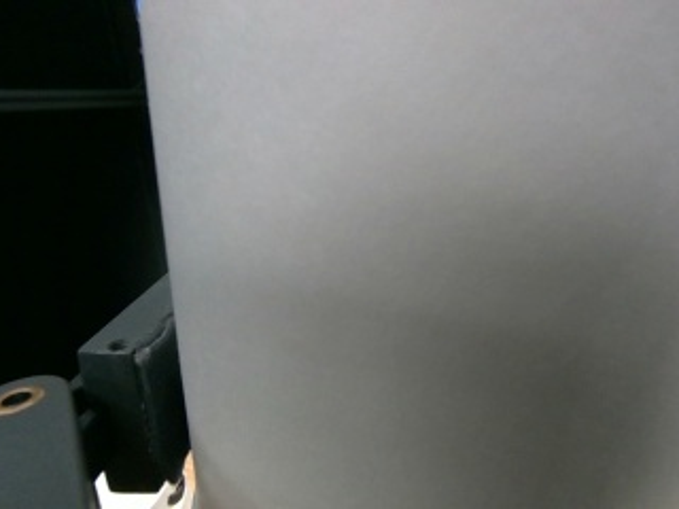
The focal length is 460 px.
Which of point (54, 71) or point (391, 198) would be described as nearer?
point (391, 198)

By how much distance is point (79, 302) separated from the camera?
3.725 feet

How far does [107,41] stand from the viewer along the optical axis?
1.109 metres

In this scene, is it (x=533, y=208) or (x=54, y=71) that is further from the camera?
(x=54, y=71)

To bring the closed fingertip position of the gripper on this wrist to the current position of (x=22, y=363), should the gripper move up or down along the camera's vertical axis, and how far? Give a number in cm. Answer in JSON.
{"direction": "down", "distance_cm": 22.5}

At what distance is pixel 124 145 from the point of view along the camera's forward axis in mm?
1169

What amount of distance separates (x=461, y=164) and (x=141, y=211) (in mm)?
1319

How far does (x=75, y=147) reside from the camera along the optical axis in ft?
3.495

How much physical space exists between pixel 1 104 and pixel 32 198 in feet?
0.609

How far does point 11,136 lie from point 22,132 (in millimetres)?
22

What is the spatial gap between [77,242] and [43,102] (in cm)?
30.8

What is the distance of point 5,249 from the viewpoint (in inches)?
38.57

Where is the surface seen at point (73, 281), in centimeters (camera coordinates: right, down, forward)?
(-60.8, 6.1, 111.4)

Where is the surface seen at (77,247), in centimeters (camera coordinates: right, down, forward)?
(-59.8, -1.7, 111.3)

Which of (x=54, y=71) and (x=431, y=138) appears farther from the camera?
(x=54, y=71)

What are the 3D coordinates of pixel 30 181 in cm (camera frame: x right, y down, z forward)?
(-62.9, -15.0, 99.9)

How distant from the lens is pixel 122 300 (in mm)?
1239

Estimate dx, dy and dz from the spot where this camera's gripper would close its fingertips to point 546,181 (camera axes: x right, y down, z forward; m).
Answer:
(0.000, -0.013, -0.071)

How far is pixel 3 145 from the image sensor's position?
943 millimetres

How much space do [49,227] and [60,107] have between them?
0.844ft

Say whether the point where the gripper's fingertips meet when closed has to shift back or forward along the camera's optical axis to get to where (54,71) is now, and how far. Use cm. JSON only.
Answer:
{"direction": "forward", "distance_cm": 90.4}

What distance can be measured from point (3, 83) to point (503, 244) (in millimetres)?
1153

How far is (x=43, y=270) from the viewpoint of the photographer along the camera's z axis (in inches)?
41.39

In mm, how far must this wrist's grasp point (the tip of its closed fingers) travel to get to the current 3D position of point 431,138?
73

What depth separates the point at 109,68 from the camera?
1119 mm
